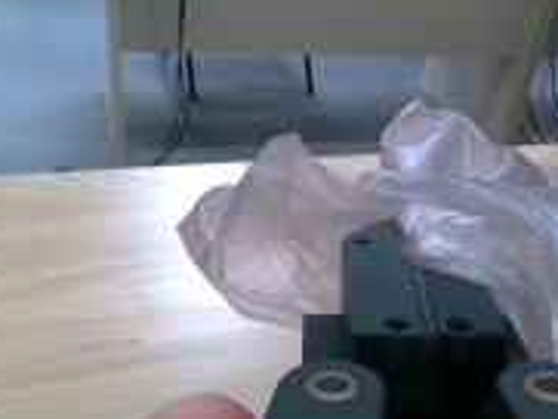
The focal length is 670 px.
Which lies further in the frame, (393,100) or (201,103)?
(393,100)

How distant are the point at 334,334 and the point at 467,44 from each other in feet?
6.240

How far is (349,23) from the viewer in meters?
1.724

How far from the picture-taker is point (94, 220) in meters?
0.452

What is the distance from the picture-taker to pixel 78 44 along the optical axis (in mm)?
2505

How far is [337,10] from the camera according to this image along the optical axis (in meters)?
1.693

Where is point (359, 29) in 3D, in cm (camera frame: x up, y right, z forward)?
(46.4, 21.1, 173.8)

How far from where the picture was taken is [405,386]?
0.263 ft

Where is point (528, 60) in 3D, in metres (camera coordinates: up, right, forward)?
(0.436, 0.730, 1.913)

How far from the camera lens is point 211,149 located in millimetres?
1916

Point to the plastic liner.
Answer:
(547, 254)

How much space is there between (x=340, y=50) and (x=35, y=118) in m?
0.888

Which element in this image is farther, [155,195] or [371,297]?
[155,195]

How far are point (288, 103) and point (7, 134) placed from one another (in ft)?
2.808

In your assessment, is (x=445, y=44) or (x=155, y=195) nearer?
(x=155, y=195)

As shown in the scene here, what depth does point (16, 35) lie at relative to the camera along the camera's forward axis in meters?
2.516

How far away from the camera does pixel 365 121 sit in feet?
7.170

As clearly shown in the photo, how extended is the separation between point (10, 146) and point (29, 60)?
621mm
